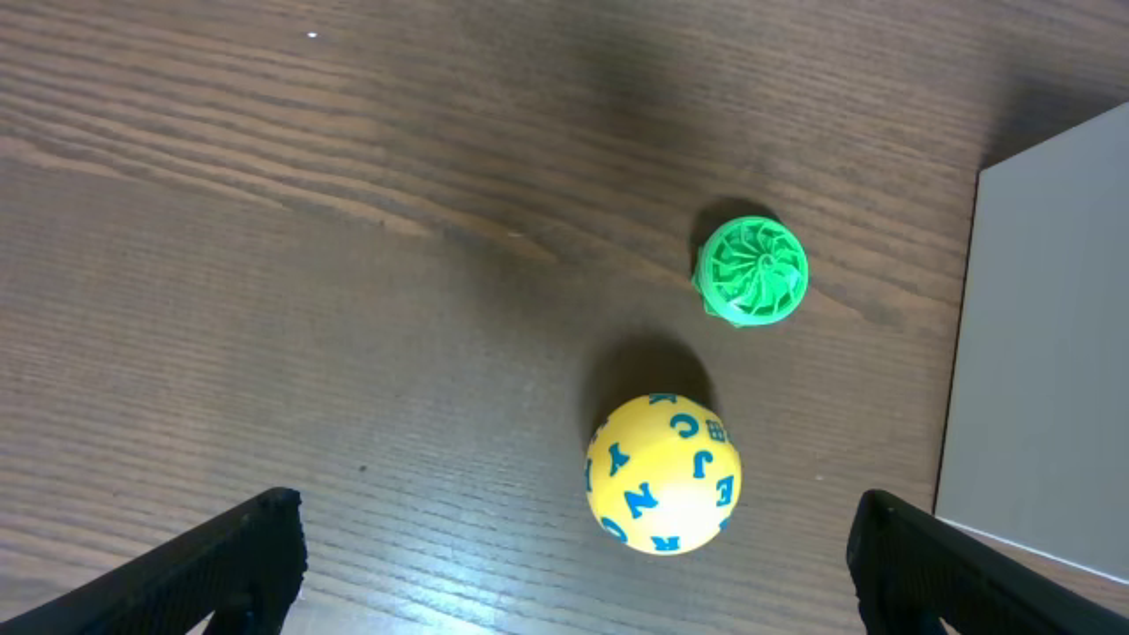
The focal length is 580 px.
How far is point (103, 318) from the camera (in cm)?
27.3
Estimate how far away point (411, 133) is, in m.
0.29
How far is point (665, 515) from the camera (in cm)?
21.7
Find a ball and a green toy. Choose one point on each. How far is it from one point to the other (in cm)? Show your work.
Ball: pixel (665, 475), depth ≈ 21.7 cm
Green toy: pixel (754, 272), depth ≈ 26.3 cm
Difference across the image ≈ 9.4 cm
Depth difference = 26.3 - 21.7 = 4.6 cm
Total distance = sqrt(difference across the image^2 + depth difference^2) = sqrt(9.4^2 + 4.6^2) = 10.5 cm
